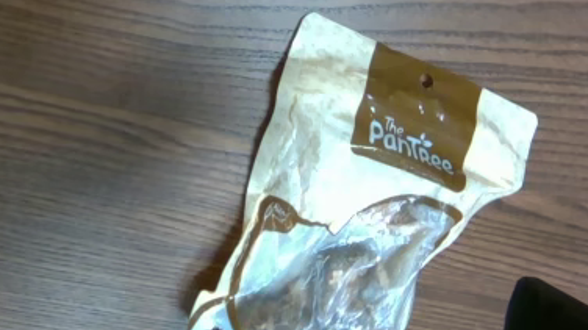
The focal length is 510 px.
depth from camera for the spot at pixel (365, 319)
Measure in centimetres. Somewhere near 30.5 centimetres.
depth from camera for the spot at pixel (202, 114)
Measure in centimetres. Somewhere near 27.4 centimetres.
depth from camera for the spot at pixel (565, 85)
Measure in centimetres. Somewhere near 32.0 centimetres.
